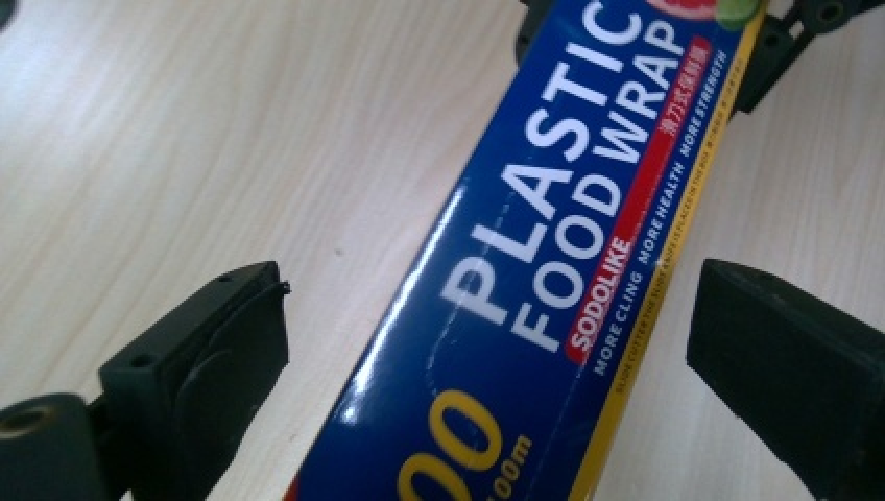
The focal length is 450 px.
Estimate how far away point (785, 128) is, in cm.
23.3
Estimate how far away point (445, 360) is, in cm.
9.1
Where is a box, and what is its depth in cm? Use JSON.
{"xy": [543, 259], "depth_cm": 9.7}
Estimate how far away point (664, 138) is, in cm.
10.5
